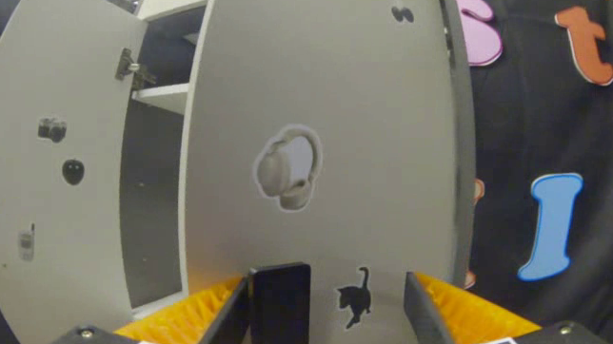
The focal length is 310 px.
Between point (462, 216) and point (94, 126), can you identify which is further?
point (94, 126)

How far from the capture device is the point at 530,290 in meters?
0.55

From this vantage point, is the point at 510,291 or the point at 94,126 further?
the point at 510,291

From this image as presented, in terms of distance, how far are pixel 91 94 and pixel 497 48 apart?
85.5cm

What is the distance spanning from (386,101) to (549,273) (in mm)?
709

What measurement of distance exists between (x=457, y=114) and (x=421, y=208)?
121mm

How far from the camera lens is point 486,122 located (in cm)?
59.4

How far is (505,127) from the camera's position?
1.899 ft

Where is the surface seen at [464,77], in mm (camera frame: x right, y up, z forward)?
(167, 112, 276)

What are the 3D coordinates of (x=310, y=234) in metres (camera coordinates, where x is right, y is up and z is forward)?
(0.002, -0.043, 0.182)

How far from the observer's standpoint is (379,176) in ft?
0.71

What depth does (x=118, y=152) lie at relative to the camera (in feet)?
1.49

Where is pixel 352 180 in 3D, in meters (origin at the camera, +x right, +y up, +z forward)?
(0.031, -0.006, 0.201)

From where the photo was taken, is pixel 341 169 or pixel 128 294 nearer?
pixel 341 169

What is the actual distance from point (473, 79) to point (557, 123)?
24.7 cm

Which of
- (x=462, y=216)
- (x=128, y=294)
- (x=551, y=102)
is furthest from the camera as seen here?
(x=551, y=102)

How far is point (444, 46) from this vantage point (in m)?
0.28

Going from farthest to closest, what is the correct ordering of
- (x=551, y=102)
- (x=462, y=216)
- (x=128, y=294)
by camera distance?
1. (x=551, y=102)
2. (x=128, y=294)
3. (x=462, y=216)

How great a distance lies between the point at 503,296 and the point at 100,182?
0.88m

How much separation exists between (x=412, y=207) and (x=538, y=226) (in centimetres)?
56.2

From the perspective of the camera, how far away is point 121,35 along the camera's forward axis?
16.07 inches

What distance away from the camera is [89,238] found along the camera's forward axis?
39.5 centimetres

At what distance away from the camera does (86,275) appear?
377 mm
